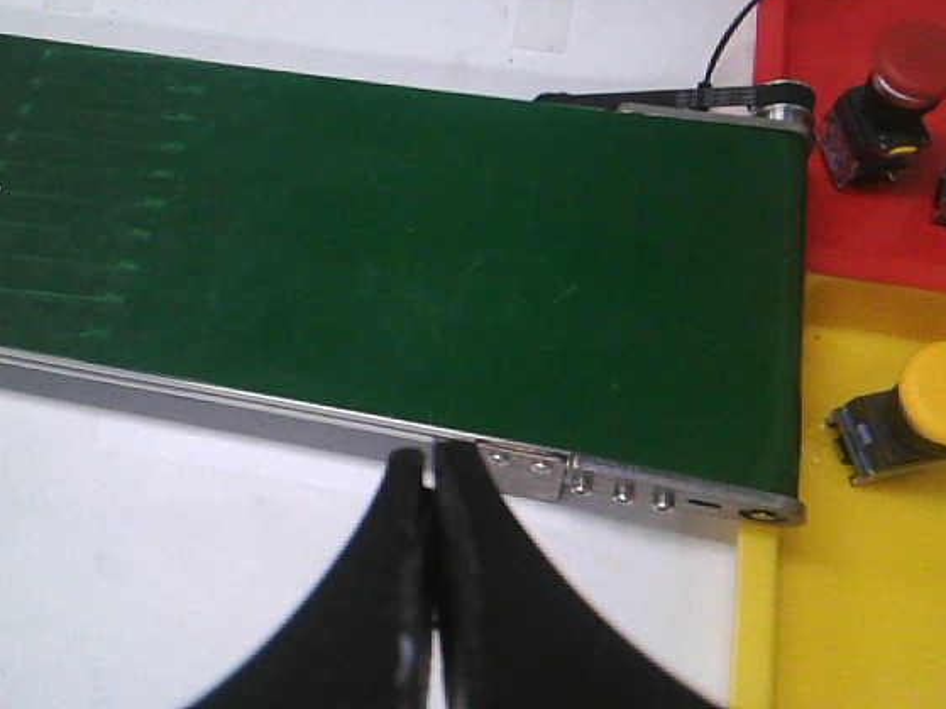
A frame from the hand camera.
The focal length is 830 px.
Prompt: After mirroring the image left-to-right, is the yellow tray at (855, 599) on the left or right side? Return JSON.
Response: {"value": "left"}

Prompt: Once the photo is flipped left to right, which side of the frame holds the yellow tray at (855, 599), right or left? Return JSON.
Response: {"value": "left"}

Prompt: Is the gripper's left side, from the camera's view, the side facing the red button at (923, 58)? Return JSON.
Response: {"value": "no"}

